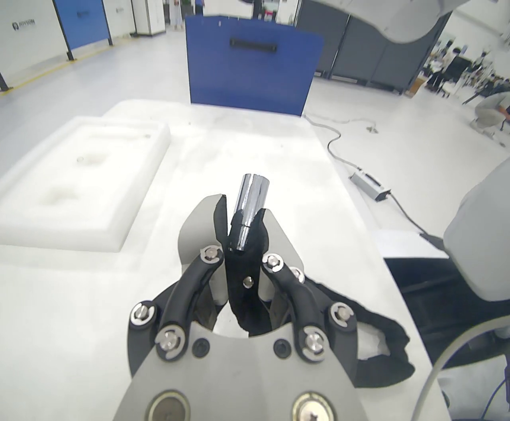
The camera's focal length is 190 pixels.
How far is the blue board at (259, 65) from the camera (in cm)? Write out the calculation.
Real size ≈ 40.3 cm
Edges: (187, 56), (314, 72)
Apparent size = √((314 - 187)² + (72 - 56)²) = 128 px
Depth = focal length × real size / apparent size = 190 × 40.3 / 128 = 59.8 cm
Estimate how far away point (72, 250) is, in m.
0.238
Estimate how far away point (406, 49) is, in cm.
304.1
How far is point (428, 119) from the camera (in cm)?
287.6
